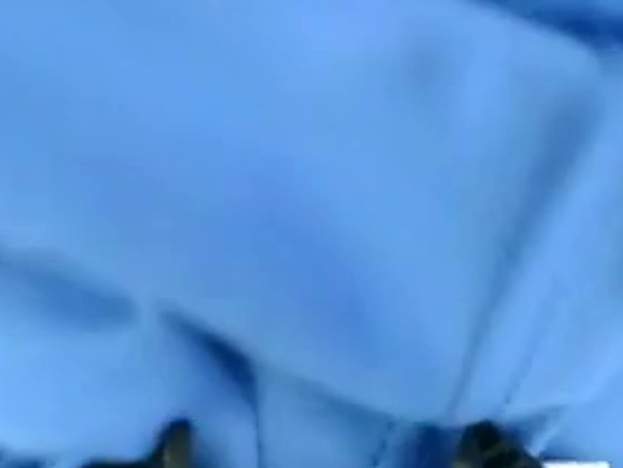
camera range to the spot at column 219, row 142 = 12.1 centimetres
the blue shirt at column 252, row 135 z-depth = 12.0 centimetres
the spot at column 20, row 126 z-depth = 11.9 centimetres
the spot at column 85, row 80 ↔ the blue shirt at column 252, row 135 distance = 2.1 centimetres
the spot at column 515, row 407 camera distance = 13.3 centimetres
